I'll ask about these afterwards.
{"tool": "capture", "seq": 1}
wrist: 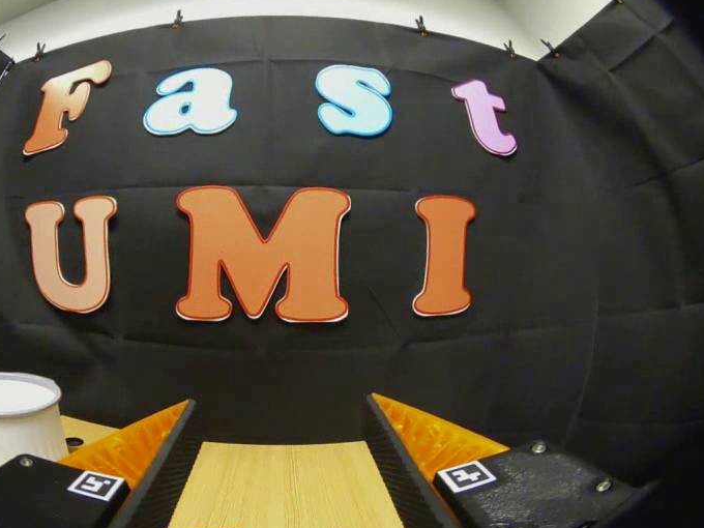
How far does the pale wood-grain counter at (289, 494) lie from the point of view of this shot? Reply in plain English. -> 18.6in from the camera.
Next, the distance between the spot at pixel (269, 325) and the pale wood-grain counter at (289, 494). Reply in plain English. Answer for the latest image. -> Close to 15.3in.
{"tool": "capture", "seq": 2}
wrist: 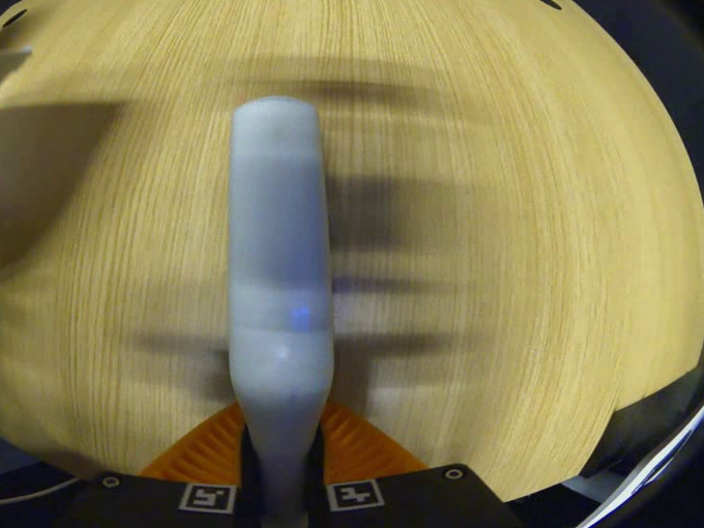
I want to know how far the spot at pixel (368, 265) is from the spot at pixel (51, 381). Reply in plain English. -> Best guess: 7.5in.
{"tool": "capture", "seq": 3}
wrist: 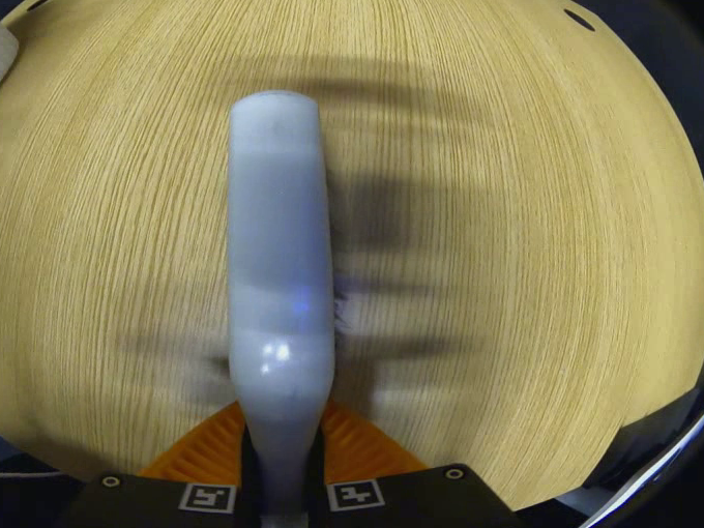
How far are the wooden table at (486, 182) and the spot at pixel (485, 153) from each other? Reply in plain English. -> ~0.9in
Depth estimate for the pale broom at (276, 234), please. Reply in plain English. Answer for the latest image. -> The depth is 4.1in.
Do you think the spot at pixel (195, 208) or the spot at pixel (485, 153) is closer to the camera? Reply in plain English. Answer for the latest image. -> The spot at pixel (195, 208) is closest.
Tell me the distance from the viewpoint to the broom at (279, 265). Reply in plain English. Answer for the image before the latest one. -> 4.0in or so.
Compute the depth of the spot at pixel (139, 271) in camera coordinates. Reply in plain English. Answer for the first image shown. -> Looks like 21.5in.
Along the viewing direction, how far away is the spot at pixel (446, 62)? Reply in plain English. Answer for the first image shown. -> The camera is 27.4in from the spot at pixel (446, 62).
